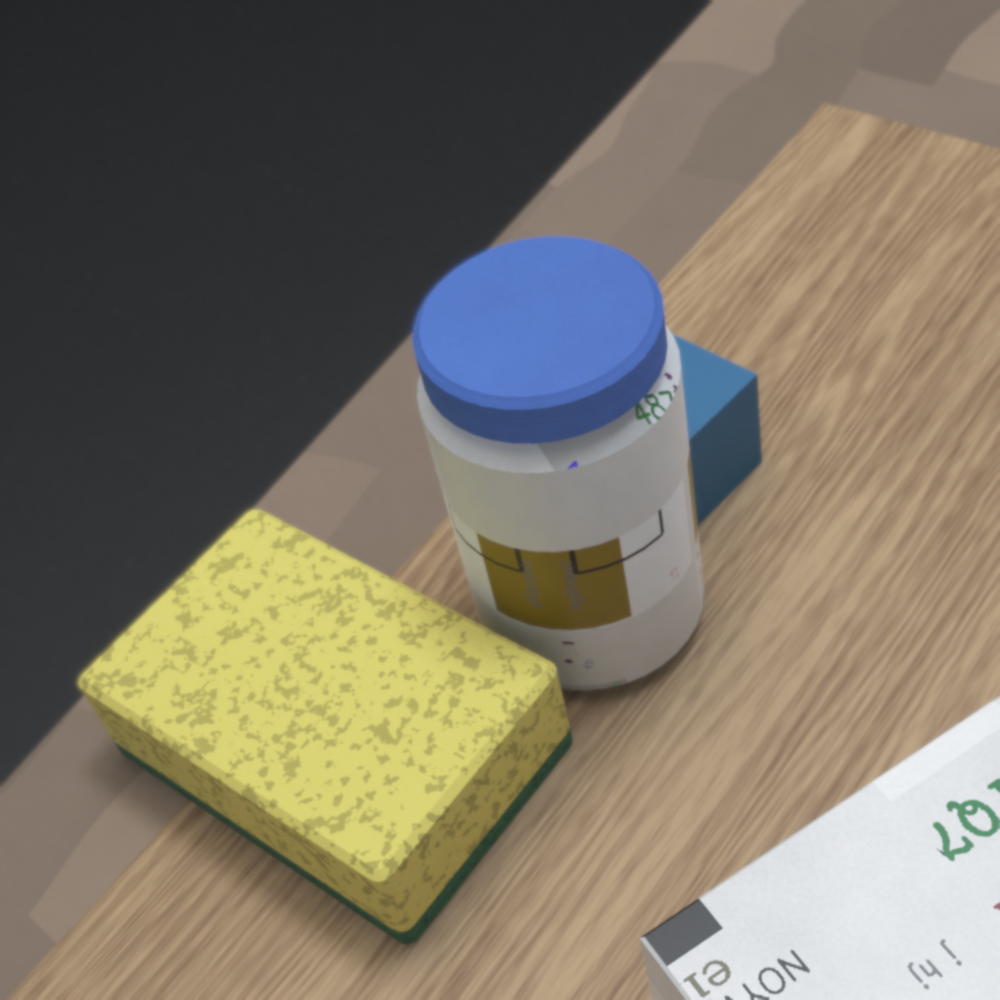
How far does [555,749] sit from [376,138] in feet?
5.677

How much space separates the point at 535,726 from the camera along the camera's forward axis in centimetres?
38.9

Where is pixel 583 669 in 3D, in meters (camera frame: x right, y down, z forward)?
(0.022, 0.045, 0.409)

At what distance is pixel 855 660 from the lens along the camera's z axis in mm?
416

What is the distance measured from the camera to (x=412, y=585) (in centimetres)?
45.9

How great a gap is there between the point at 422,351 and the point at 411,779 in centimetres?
10.3

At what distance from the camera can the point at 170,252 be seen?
6.386 feet

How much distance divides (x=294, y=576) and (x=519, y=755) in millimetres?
82

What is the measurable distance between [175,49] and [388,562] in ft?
6.505

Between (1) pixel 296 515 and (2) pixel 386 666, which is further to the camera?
(1) pixel 296 515

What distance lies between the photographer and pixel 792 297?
1.689 ft

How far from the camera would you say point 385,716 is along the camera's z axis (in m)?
0.385

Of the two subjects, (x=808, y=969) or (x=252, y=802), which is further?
(x=252, y=802)

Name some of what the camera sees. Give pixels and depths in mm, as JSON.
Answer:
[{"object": "sponge", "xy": [333, 718], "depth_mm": 387}]

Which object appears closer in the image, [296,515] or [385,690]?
[385,690]

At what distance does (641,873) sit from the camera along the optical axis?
385 millimetres

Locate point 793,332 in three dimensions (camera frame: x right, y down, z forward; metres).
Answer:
(0.096, -0.055, 0.504)

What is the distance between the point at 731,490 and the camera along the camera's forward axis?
46.2 cm
